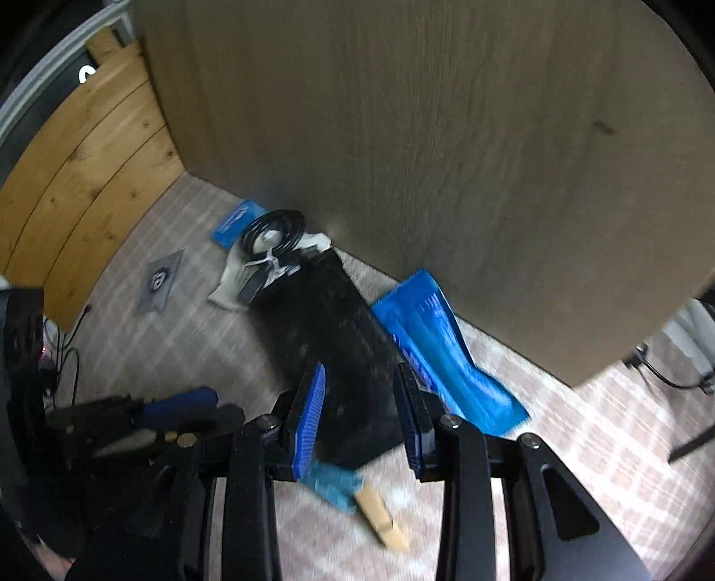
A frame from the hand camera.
Find the depth of the point at (x=372, y=126). Give it in m.
~0.117 m
How far is the point at (x=375, y=151) from where the picture was taken? Give it in m.
~0.128 m
Distance of the point at (x=279, y=511) relative to the point at (x=375, y=151)? Give it in m.
~0.227 m
what's the real distance the point at (x=372, y=126) to the point at (x=149, y=240)
Give it in m.
~0.325 m
Quick sanity check: the point at (x=149, y=240) more than 0.2 m out from the camera? Yes or no?
Yes
Is the point at (x=327, y=511) at a shallower depth than the point at (x=254, y=377)? Yes or no?
Yes
How far does the point at (x=279, y=511) lie from the point of view of this shot? Give it in m.
~0.137 m
What's the straight distance from the point at (x=254, y=377) over to the point at (x=355, y=325)? Give it in m.
~0.086 m
